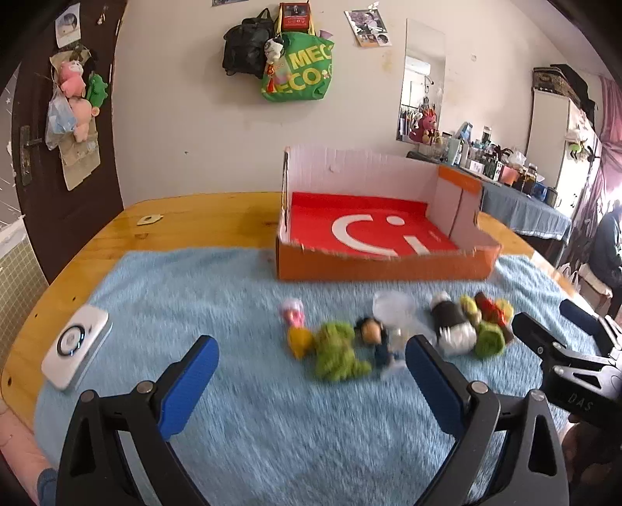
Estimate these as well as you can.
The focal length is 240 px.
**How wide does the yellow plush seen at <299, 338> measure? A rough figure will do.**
About 2 centimetres.

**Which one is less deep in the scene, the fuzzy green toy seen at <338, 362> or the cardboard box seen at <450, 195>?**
The fuzzy green toy.

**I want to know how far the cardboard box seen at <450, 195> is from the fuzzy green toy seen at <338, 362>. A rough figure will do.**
About 36 centimetres.

